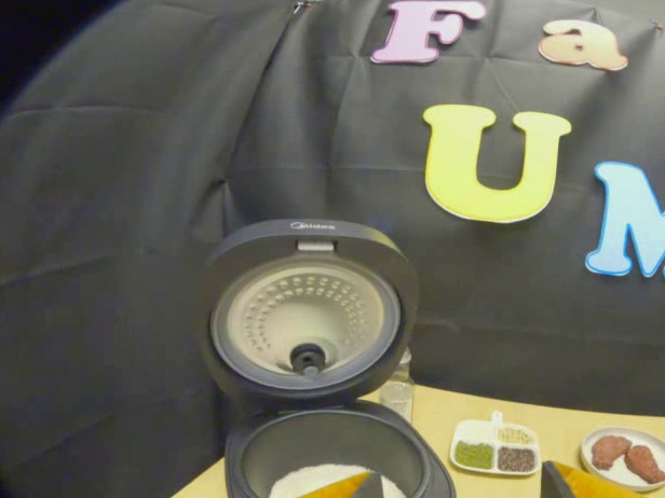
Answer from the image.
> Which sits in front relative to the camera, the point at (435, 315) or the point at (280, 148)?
the point at (435, 315)
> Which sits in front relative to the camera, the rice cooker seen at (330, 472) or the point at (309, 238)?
the point at (309, 238)
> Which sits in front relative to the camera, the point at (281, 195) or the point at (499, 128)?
the point at (499, 128)
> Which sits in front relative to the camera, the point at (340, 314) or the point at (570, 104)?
the point at (340, 314)
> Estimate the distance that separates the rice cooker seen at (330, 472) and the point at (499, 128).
88.7 centimeters
